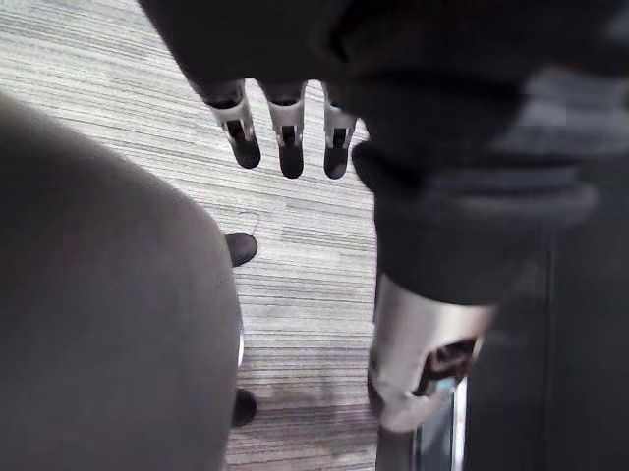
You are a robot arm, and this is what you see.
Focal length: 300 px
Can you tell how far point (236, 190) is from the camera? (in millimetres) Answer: Approximately 600mm
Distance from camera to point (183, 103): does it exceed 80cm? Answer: No
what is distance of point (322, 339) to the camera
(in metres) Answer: Approximately 0.620m
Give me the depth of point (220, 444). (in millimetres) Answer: Approximately 169mm
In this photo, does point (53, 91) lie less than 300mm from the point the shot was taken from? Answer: No
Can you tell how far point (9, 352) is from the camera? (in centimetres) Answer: Approximately 8.5cm
